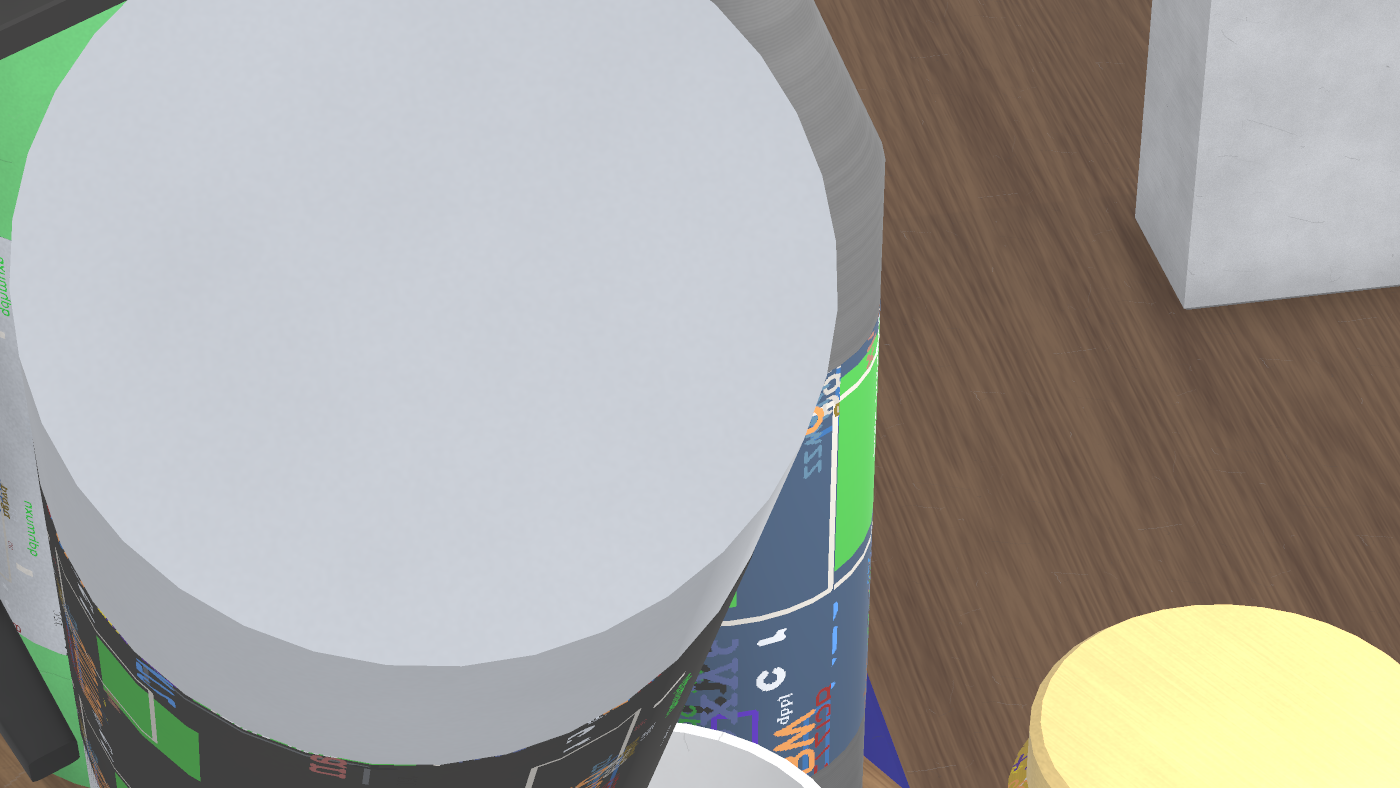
The distance between the lens and the point at [265, 528] is 0.356 metres.
A straight line from the point at [265, 528] to the point at [673, 246] would be 0.046 metres long.
The point at [441, 526] appears at a camera distance of 0.358 metres.
The camera is separated from the point at [509, 230] by 0.368 metres.
From the viewpoint of this photo, the point at [673, 246] is 0.369 metres away.
The estimated depth of the point at [681, 425] from the camera is 0.364 metres.
Seen from the camera, the point at [1166, 660] lies at a depth of 0.759 metres.
